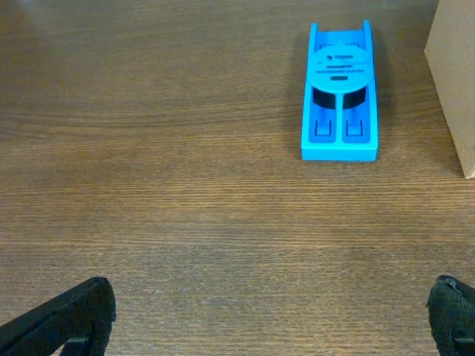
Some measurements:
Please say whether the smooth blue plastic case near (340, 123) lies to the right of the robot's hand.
Yes
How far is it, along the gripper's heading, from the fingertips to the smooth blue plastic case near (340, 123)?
Something like 150 millimetres.
